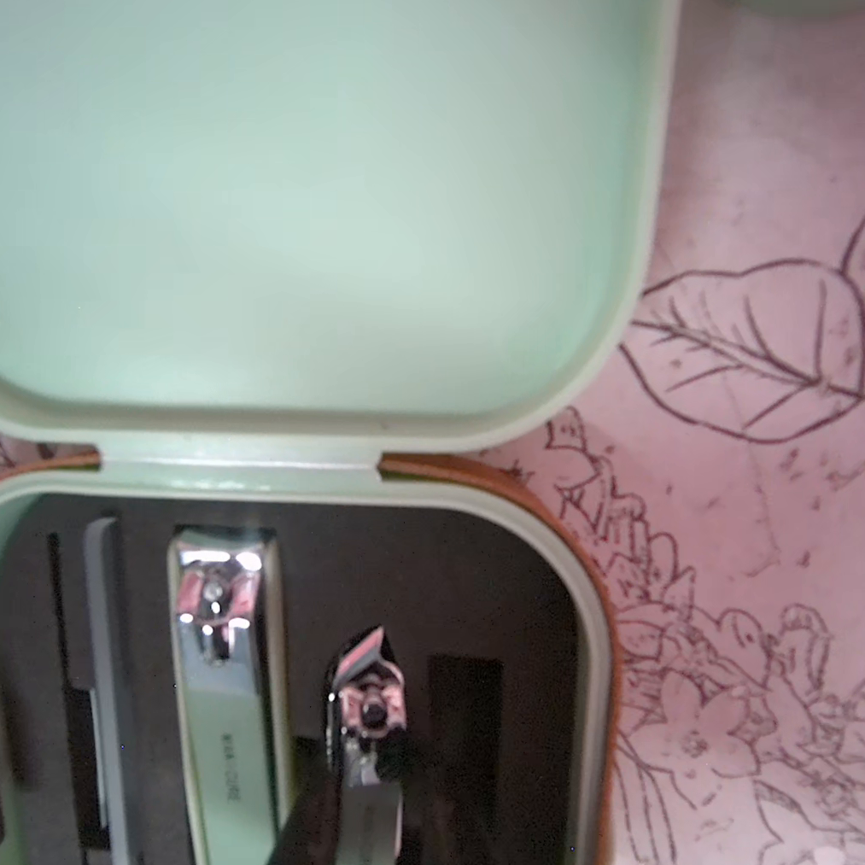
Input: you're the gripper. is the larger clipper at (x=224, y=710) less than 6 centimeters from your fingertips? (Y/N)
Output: Y
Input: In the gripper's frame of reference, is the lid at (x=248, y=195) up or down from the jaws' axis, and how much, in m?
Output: Up: 0.084 meters
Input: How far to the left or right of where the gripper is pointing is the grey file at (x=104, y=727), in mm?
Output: Left: 48 millimeters
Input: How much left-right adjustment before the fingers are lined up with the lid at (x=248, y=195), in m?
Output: Left: 0.018 meters
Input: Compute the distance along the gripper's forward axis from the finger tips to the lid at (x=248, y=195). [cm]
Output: 2.2 centimeters
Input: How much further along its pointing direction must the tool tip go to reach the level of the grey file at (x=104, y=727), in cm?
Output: 0.8 centimeters
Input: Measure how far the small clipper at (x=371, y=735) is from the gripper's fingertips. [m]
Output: 0.012 meters
